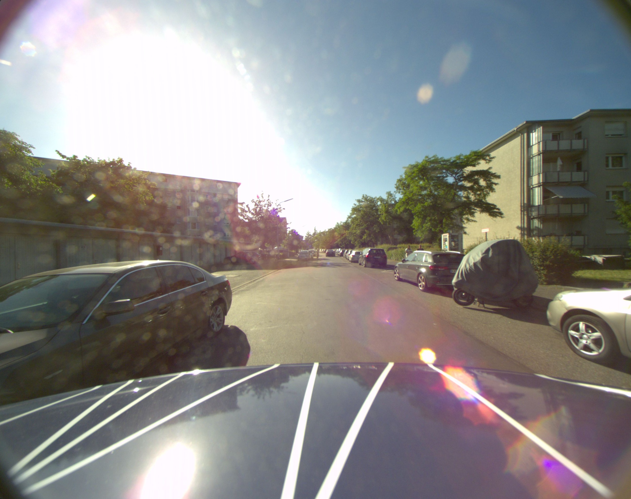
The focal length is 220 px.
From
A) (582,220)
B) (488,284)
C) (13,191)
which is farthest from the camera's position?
(582,220)

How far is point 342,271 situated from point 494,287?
11.2 meters

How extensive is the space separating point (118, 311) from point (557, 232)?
1177 inches

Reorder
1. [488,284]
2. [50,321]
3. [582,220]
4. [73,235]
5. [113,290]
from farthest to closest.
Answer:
[582,220]
[73,235]
[488,284]
[50,321]
[113,290]

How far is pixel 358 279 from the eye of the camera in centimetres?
1181

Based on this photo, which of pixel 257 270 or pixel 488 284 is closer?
pixel 488 284

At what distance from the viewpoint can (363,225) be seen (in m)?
62.4

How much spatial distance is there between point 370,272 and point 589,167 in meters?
20.9

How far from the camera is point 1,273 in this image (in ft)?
27.0

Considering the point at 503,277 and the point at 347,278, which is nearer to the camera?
the point at 503,277

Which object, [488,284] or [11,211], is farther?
[11,211]

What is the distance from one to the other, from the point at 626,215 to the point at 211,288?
1632 cm

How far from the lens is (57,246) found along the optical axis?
9.89 metres

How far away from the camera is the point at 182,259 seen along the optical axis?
60.4ft

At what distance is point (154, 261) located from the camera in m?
15.5

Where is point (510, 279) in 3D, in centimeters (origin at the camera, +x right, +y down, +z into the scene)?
(458, 65, 523)

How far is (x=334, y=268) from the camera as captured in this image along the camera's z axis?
1814cm

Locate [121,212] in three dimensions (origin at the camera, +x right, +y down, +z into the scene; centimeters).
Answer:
(-1957, -393, 2225)

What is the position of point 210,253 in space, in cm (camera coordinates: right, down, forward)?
(-1114, 12, 2325)

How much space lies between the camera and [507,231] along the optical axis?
2194 cm

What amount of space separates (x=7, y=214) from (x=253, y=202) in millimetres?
25006

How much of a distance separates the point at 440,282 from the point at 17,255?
1562 centimetres

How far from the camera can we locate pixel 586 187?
18.4 m
